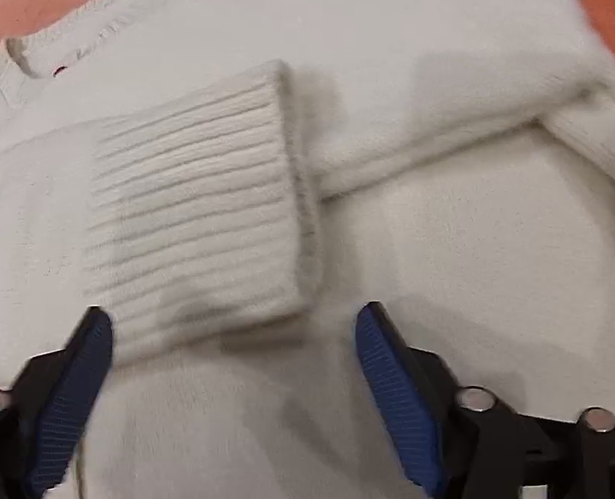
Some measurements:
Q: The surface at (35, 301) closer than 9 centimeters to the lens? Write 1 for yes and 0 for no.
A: 0
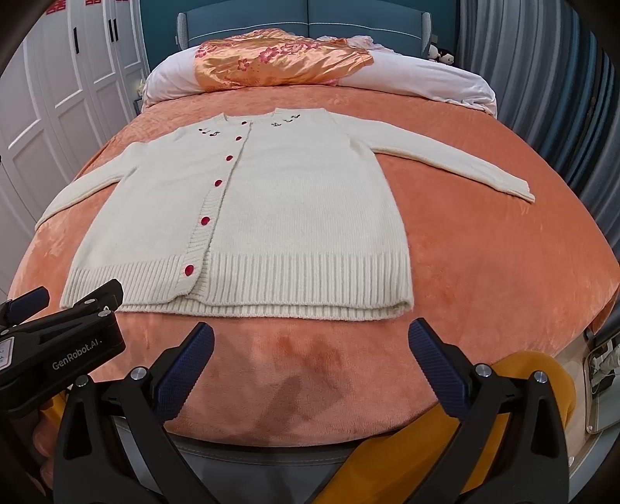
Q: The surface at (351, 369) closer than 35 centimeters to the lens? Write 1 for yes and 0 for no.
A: 1
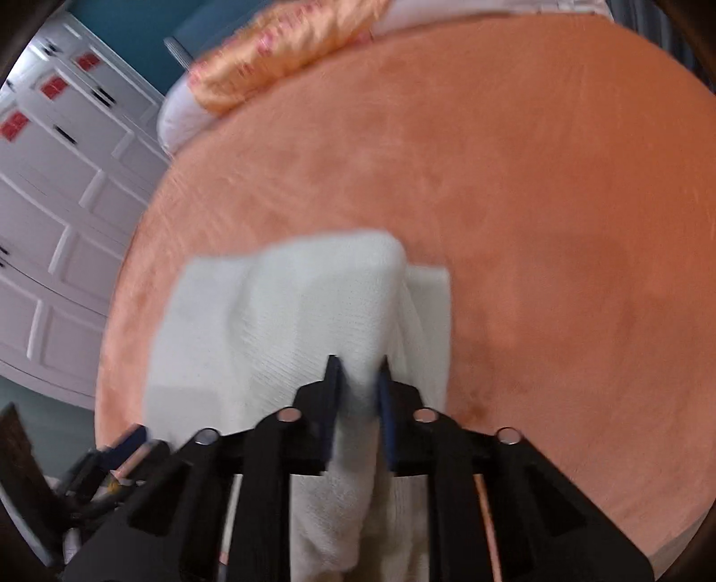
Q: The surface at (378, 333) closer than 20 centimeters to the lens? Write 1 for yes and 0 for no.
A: 1
